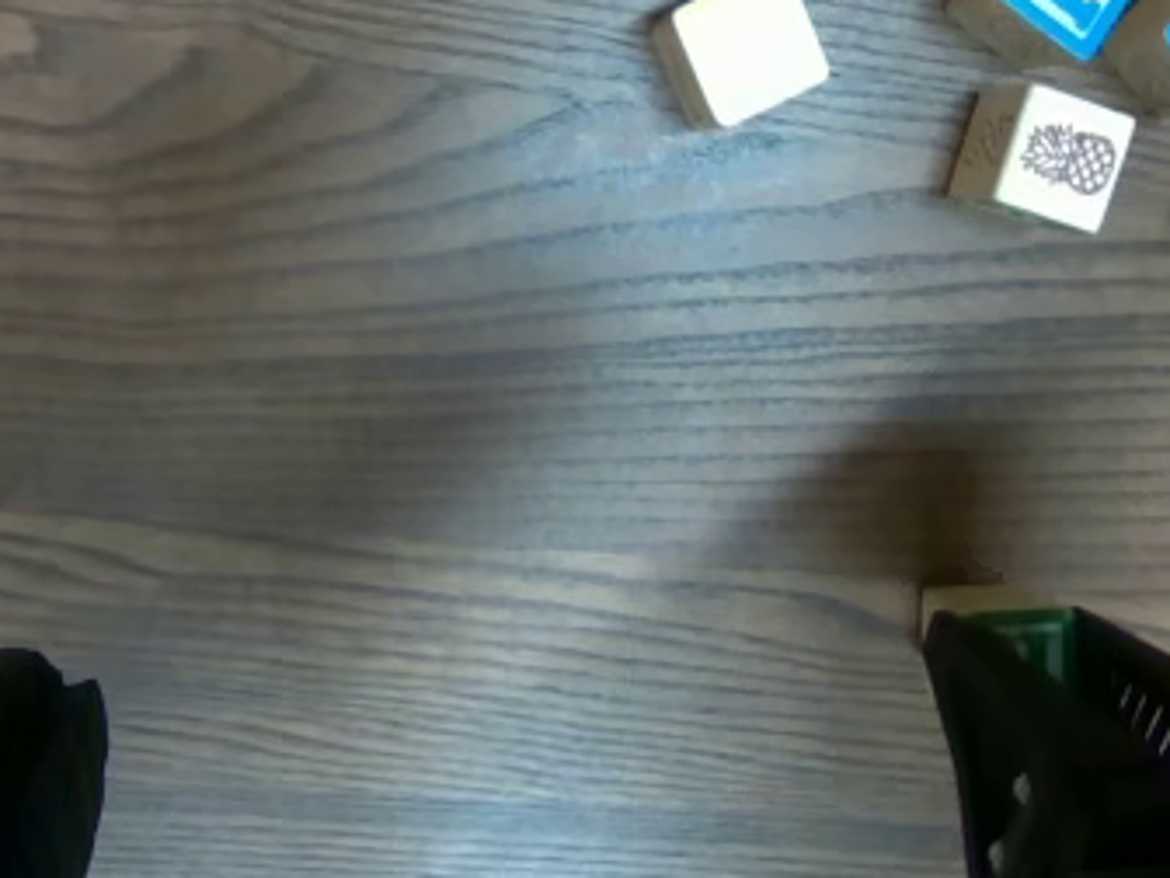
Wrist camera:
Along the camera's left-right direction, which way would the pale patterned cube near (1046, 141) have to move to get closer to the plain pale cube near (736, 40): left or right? Left
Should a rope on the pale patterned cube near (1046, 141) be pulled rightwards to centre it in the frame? No
